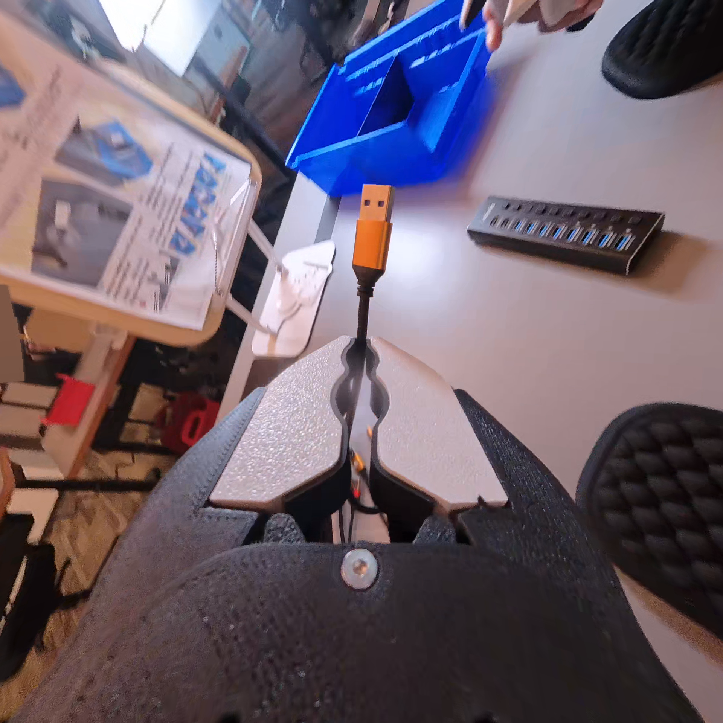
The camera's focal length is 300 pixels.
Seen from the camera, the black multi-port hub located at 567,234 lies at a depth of 29.1 cm.
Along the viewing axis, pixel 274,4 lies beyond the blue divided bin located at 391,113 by 217.2 cm.
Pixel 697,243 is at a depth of 24.9 cm.
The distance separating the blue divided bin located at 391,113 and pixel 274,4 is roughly 359.4 cm.
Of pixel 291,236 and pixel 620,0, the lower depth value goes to pixel 620,0.
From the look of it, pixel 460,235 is 39.5 cm from the camera.
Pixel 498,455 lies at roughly 7.5 cm from the camera.
